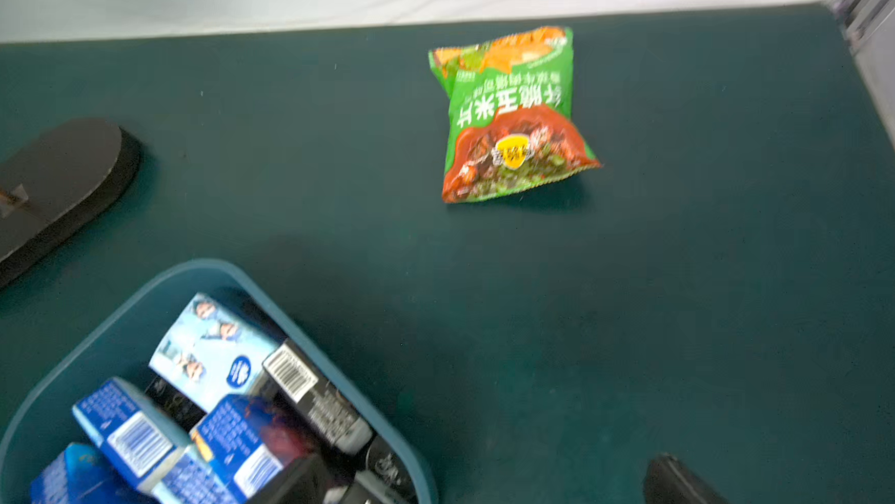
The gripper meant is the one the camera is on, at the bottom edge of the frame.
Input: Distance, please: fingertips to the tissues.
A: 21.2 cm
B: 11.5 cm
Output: A
